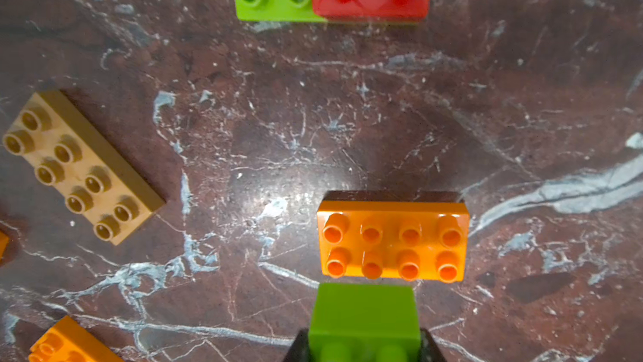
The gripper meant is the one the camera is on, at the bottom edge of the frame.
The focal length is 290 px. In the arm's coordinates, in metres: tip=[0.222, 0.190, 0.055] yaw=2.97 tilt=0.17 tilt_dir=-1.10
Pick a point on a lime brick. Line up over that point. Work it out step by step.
Lime brick: pixel (364, 317)
Where the gripper would land: (363, 343)
Gap right in the picture: about 0.000 m
Gap up in the picture: about 0.012 m
Picture right, in the arm's axes = (cos(yaw), sin(yaw)) = (cos(2.97), sin(2.97)) = (-0.985, 0.171)
Picture up, in the arm's axes = (-sin(yaw), cos(yaw)) = (-0.171, -0.985)
Move = gap right * picture right + gap up * picture up = 0.000 * (-0.985, 0.171) + 0.012 * (-0.171, -0.985) = (-0.002, -0.012) m
New position = tip + move = (0.222, 0.190) + (-0.002, -0.012) = (0.220, 0.178) m
Length of the move = sqrt((-0.002)^2 + (-0.012)^2) = 0.012 m
Lined up already (within 0.02 m)? 0.012 < 0.02, so yes
